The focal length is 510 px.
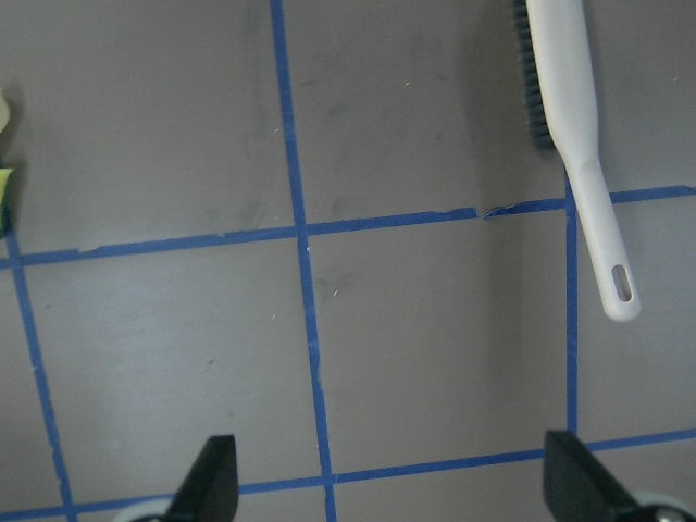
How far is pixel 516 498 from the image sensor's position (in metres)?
0.49

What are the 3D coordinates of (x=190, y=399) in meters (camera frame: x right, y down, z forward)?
(-0.144, 0.124, 0.457)

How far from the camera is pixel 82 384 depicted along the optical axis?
449 millimetres

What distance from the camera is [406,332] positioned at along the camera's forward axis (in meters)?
0.45

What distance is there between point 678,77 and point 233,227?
397 millimetres

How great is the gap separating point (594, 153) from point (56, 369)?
1.577 feet

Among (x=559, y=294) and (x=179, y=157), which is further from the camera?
(x=559, y=294)

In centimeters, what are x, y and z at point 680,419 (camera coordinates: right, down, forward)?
(31.9, 15.1, 48.5)

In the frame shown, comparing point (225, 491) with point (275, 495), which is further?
point (275, 495)

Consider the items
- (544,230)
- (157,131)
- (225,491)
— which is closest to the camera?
(225,491)

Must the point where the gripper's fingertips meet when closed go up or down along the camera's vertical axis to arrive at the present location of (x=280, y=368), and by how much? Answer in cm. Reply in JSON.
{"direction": "down", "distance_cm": 3.7}

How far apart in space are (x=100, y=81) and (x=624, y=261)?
42.6cm

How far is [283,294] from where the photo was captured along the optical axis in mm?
442

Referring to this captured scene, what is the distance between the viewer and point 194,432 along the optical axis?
0.46 m

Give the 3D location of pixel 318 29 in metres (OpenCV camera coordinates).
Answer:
(-0.025, -0.186, 0.403)

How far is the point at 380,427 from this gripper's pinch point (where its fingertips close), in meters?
0.33

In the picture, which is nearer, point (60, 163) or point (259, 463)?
point (60, 163)

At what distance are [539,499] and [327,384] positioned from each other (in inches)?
9.54

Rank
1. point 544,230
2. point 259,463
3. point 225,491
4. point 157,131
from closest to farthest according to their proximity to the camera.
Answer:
point 225,491, point 157,131, point 544,230, point 259,463

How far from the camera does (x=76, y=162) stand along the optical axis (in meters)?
0.41

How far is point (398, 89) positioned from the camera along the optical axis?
415mm

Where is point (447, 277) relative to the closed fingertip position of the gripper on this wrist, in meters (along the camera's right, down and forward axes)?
(0.074, -0.044, 0.287)

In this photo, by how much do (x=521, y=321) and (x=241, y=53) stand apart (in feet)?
1.09

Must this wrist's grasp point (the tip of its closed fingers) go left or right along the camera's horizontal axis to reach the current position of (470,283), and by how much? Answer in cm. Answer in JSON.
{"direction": "right", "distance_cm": 9.5}

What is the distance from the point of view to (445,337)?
457mm

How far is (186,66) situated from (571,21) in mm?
294

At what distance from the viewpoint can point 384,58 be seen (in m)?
0.41
